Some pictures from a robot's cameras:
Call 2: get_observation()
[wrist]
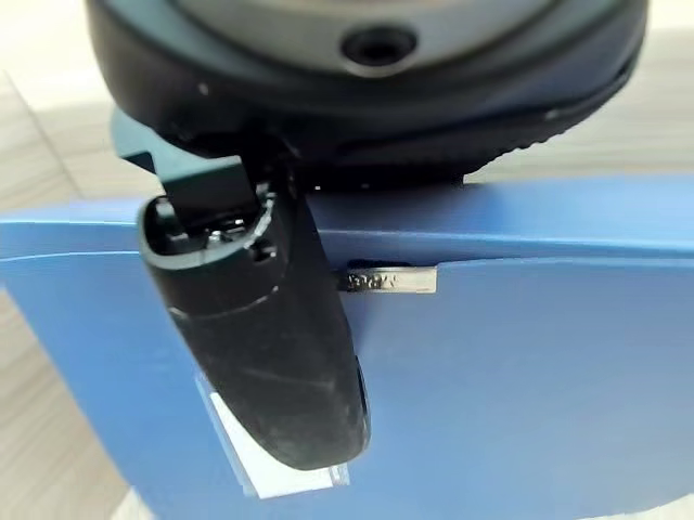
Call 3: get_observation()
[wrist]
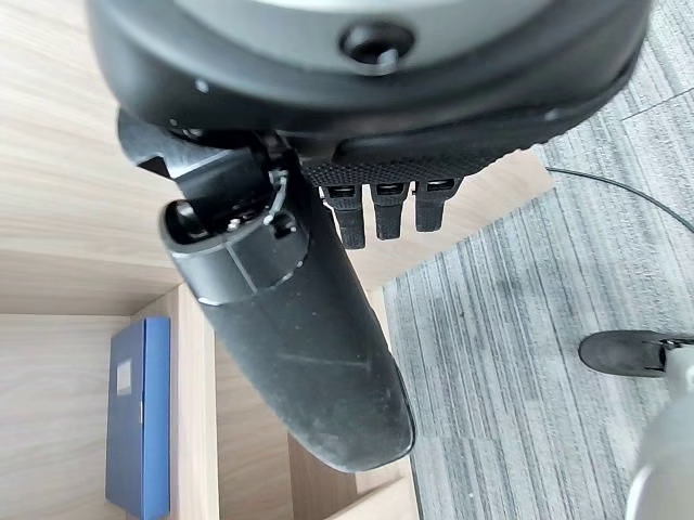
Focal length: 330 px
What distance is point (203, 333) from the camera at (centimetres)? Maybe 46.1 cm.
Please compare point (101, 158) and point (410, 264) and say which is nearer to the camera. Point (101, 158) is nearer the lens.
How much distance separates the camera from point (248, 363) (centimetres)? I'd say 7.4 cm.
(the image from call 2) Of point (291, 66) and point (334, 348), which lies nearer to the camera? Point (291, 66) sits closer.
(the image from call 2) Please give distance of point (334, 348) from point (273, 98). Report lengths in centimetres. They're about 5.0 cm apart.
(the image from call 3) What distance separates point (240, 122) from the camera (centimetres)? It's 5.0 cm away.
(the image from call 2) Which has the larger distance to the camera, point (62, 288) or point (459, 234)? Farther: point (62, 288)
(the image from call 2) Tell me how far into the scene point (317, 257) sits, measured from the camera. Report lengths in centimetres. That's 6.5 cm.
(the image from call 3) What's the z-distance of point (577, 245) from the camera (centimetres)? Looks like 58.9 cm.
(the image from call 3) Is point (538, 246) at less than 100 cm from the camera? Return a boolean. true
